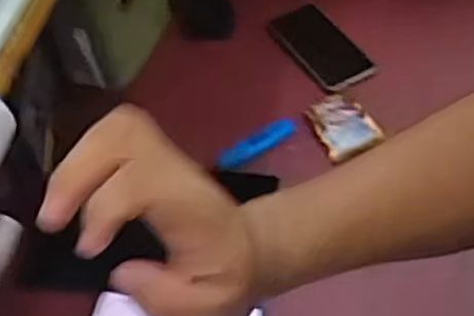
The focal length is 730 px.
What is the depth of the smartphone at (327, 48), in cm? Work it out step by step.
Edges: (285, 13), (356, 83)
Physical size across the view ≈ 13.4 cm
Size in the image = √((356 − 285)² + (83 − 13)²) = 100 px
Distance = focal length × physical size ÷ size in the image = 730 × 13.4 ÷ 100 = 97.8 cm
